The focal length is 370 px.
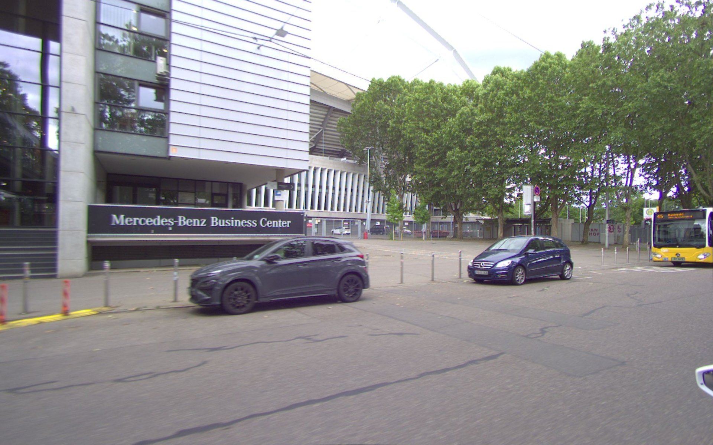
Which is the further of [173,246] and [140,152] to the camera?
[173,246]

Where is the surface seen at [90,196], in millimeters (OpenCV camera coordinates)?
(-10298, -1041, 13978)

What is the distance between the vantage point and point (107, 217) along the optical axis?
12987 mm

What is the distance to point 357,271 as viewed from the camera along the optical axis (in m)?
8.92

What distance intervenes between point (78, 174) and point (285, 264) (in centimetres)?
867

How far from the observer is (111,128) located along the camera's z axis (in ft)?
46.0

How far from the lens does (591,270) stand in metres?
15.6

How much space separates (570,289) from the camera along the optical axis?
977 cm

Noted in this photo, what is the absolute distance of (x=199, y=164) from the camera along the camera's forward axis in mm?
16738

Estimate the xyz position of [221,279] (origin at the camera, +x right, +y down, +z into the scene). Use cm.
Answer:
(-275, 105, 728)

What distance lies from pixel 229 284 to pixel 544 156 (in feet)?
154

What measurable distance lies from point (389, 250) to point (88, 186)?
675 inches

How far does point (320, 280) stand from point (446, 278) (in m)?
6.13

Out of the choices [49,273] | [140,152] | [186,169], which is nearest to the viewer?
[49,273]

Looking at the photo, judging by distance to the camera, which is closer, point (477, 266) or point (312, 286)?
point (312, 286)

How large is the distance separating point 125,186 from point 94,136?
6.30 metres

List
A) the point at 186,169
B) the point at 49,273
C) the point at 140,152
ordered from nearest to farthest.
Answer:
the point at 49,273 → the point at 140,152 → the point at 186,169

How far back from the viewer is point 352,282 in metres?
8.83

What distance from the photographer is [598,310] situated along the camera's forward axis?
7.05 meters

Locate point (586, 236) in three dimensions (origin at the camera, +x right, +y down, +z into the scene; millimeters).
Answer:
(32235, 1528, 51799)

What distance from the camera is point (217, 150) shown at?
48.6 ft

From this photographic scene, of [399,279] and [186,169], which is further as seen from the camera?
[186,169]

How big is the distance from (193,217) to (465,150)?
130 feet
